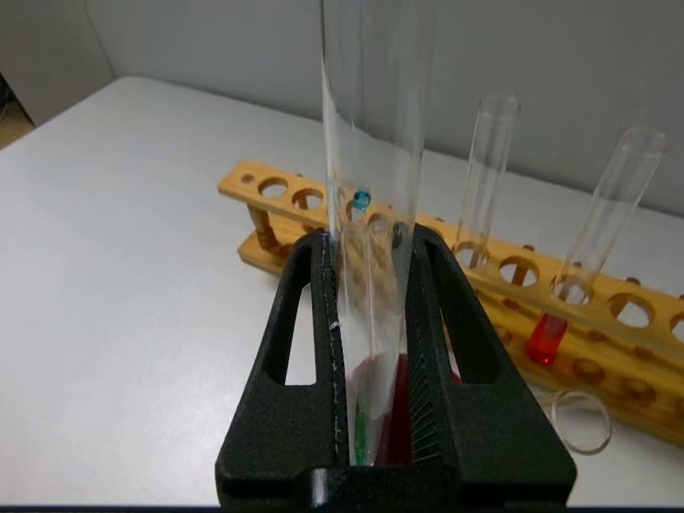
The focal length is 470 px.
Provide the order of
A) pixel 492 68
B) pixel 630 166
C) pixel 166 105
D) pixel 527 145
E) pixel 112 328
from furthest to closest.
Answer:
pixel 166 105 → pixel 527 145 → pixel 492 68 → pixel 112 328 → pixel 630 166

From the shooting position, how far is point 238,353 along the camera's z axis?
345mm

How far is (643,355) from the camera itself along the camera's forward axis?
0.307 m

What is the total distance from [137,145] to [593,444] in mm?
537

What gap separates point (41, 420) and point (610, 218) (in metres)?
0.369

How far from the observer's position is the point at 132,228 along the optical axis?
17.62 inches

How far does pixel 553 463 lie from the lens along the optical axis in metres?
0.074

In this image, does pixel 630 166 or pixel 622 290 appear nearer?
pixel 630 166

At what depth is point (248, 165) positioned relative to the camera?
0.355m

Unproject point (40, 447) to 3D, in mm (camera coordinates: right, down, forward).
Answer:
(-202, 128, 301)

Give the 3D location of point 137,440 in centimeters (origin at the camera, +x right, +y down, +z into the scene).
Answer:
(-13.6, 12.3, 30.2)

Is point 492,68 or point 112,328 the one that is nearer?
point 112,328

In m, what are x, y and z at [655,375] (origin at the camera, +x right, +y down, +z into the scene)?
(0.200, 0.076, 0.299)

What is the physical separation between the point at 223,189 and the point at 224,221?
4.36 inches

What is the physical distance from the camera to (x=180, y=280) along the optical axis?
398mm

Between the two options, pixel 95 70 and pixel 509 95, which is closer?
pixel 509 95

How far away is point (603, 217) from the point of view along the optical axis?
0.680 feet

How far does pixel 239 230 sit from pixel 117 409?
0.188 meters

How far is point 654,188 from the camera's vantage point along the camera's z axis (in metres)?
0.411

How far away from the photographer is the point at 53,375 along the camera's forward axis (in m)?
0.339

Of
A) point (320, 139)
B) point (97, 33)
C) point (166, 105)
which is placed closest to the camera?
point (320, 139)

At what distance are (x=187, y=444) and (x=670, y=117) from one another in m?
0.430

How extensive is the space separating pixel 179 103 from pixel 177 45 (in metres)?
0.072
